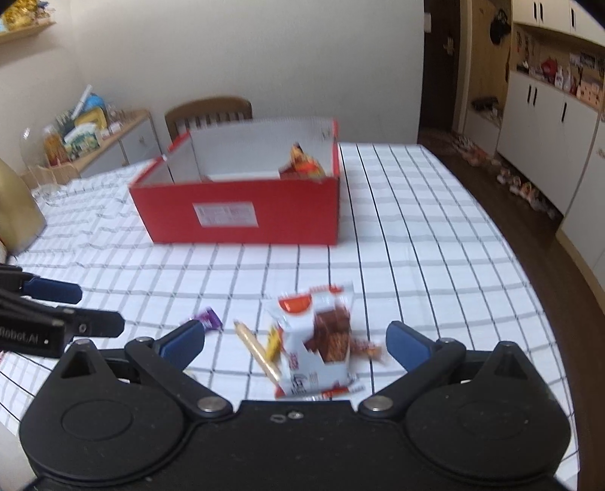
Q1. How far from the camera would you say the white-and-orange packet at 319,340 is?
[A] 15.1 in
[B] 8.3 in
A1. B

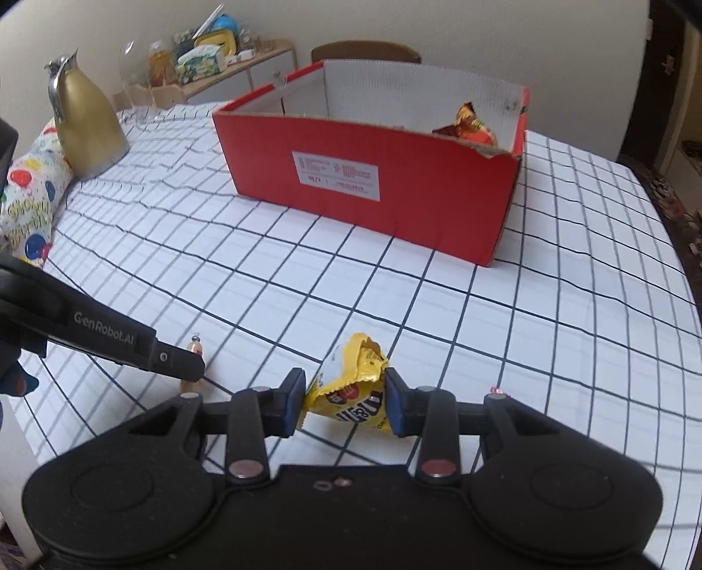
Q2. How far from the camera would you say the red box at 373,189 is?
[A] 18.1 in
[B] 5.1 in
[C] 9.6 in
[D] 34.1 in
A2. C

